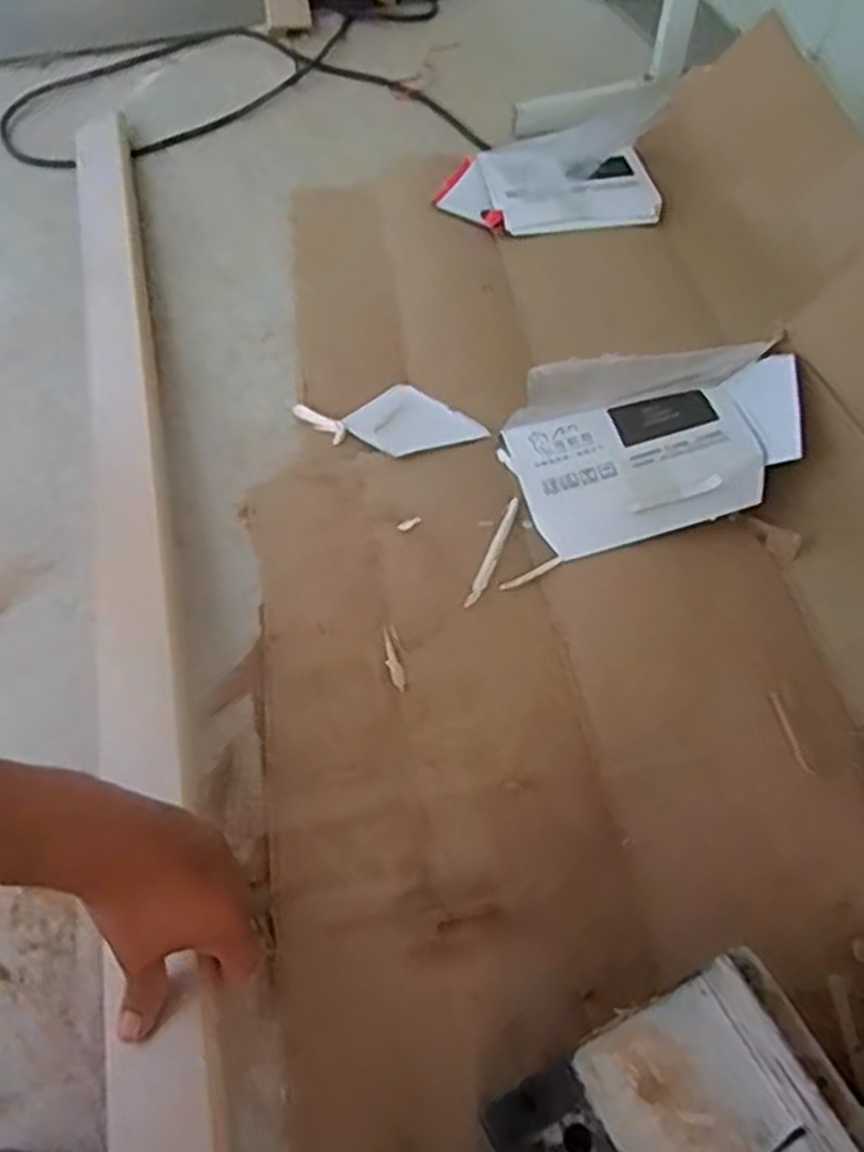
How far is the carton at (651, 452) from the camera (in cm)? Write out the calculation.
Endpoints: (501, 456), (801, 420)
True span: about 26.2 cm
Span in pixels = sqrt((801 - 501)^2 + (456 - 420)^2) = 302 px
Focal length: about 900 px
Depth = focal length * true span / span in pixels = 900 * 26.2 / 302 = 78.1 cm
